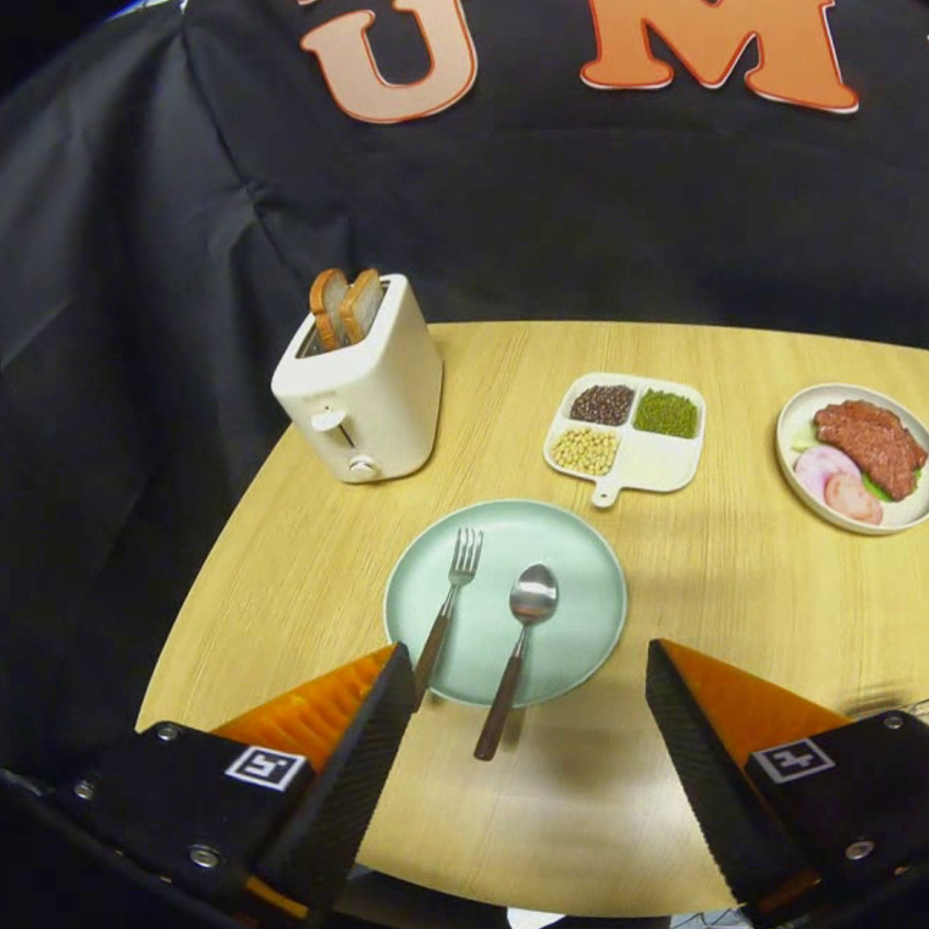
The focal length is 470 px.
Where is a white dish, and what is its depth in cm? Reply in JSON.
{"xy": [910, 510], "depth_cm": 36.0}
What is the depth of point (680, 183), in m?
0.527
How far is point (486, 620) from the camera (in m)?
0.378
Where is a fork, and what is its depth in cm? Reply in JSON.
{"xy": [468, 539], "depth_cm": 42.9}
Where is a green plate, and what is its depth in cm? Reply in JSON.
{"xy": [539, 532], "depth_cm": 42.7}
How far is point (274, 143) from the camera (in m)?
0.556
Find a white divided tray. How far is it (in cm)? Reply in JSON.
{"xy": [654, 460], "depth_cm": 46.0}
